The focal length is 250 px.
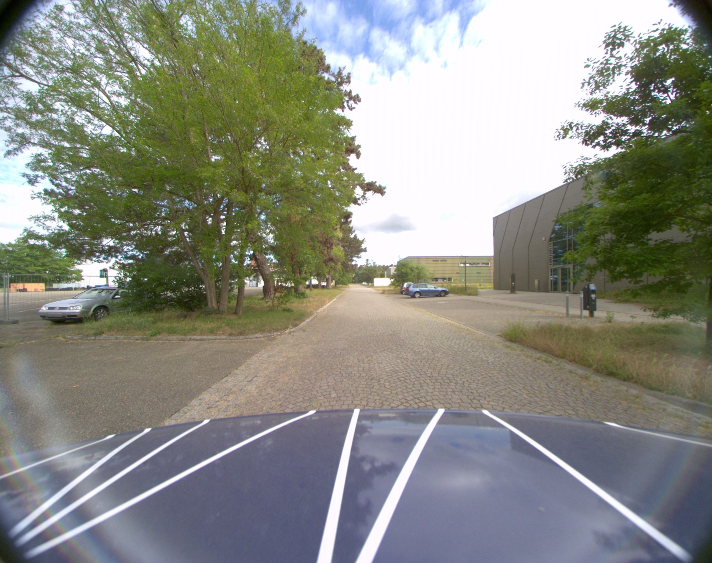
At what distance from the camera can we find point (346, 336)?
26.1 ft

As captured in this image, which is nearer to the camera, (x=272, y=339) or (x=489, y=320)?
(x=272, y=339)

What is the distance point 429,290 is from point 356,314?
14.1 m

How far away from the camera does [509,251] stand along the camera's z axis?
31147 millimetres

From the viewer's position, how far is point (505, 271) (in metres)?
31.8

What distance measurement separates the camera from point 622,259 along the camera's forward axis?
5.07 metres

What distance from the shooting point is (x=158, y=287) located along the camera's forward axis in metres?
9.78

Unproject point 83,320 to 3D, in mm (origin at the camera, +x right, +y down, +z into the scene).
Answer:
(-10488, 1402, 9588)

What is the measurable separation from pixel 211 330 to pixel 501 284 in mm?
34255

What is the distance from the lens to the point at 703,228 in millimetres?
4813

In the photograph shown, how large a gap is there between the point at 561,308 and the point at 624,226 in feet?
36.9

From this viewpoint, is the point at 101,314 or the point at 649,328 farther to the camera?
the point at 101,314

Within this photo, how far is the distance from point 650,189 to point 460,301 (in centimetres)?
1583

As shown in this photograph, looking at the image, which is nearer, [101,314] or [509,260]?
[101,314]

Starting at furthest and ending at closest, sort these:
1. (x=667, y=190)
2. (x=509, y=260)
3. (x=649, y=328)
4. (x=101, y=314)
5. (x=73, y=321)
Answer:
1. (x=509, y=260)
2. (x=101, y=314)
3. (x=73, y=321)
4. (x=649, y=328)
5. (x=667, y=190)

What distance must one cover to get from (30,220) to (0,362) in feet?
14.5

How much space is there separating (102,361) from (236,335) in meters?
2.85

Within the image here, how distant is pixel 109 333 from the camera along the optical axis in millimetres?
7548

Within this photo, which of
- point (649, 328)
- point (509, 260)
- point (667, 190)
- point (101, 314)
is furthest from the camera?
point (509, 260)

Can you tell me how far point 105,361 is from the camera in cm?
560

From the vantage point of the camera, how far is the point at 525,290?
28069 mm

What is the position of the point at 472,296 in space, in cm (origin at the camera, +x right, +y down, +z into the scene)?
(1123, 119, 2441)

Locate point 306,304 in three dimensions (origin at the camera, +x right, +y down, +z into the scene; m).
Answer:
(-3.19, 1.24, 15.64)
